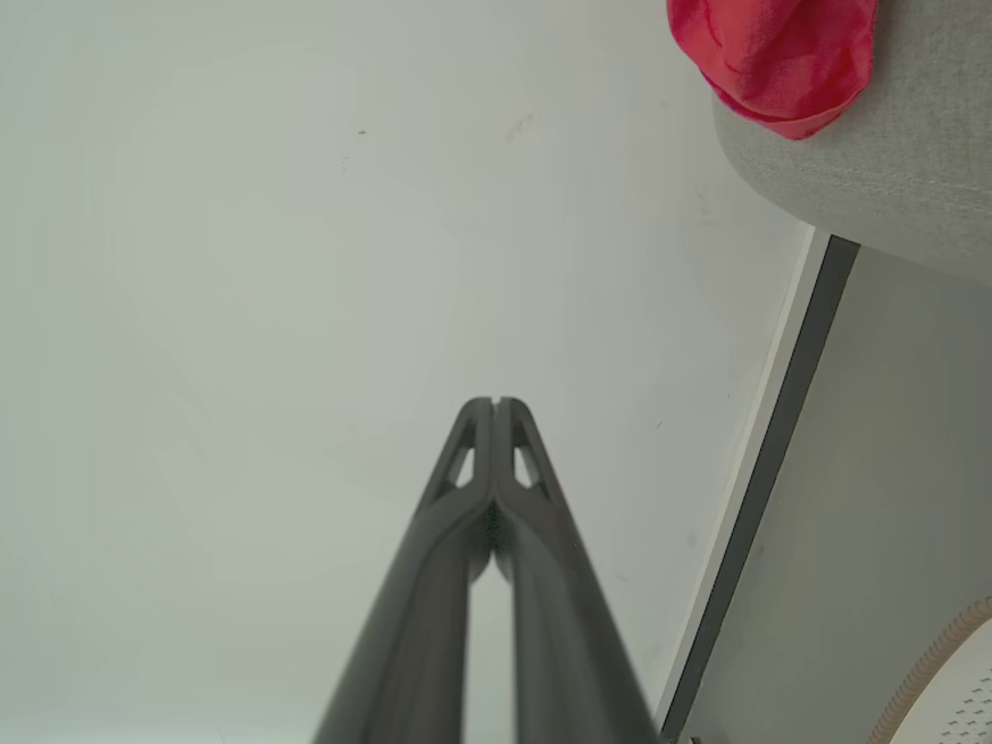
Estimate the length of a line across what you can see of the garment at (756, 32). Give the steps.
Actual size ≈ 8.1 cm
Edges: (673, 32), (873, 32)
Size in pixels = 873 − 673 = 200 px
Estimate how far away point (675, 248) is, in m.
0.654
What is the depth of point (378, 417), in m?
0.718
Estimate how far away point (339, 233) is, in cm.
62.5
